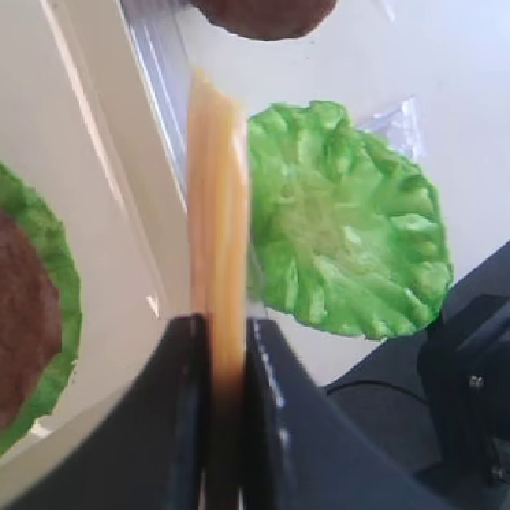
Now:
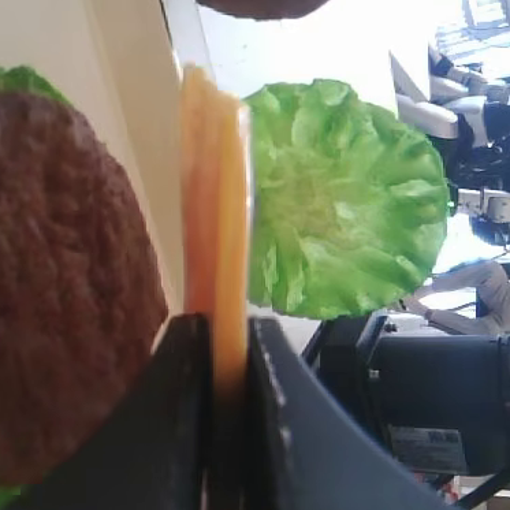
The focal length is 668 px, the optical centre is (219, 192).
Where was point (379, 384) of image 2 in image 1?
[484, 393]
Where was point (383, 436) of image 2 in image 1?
[487, 448]
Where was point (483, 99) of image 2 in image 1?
out of view
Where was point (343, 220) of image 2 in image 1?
[351, 244]
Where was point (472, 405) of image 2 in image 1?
out of view
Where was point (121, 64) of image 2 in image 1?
[103, 95]
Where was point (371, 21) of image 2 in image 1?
out of view
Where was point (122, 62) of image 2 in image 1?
[104, 93]
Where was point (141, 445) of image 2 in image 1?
on the gripper
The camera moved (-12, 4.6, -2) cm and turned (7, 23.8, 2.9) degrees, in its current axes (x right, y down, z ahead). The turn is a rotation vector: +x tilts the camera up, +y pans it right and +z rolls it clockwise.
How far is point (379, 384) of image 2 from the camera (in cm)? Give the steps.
Match in image 1: (484, 393)
Lens distortion: small
Without the rotation = (484, 393) rotated by (-7, -23.8, -2.9) degrees = (210, 461)
Shift in x = 210 - 379 = -169 px
Pixels from centre = 210 - 219 = -9 px
Depth = (focal length * move right - pixels from centre * move ahead) / shift = (668 * (-12) - (-9) * (-2)) / (-169) = (-8016 - 18) / (-169) = -8034 / (-169) = 47.5 cm
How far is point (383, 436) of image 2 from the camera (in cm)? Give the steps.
Match in image 1: (487, 448)
Lens distortion: small
Without the rotation = (487, 448) rotated by (-7, -23.8, -2.9) degrees = (216, 516)
Shift in x = 216 - 383 = -167 px
Pixels from centre = 216 - 219 = -3 px
Depth = (focal length * move right - pixels from centre * move ahead) / shift = (668 * (-12) - (-3) * (-2)) / (-167) = (-8016 - 6) / (-167) = -8022 / (-167) = 48.0 cm
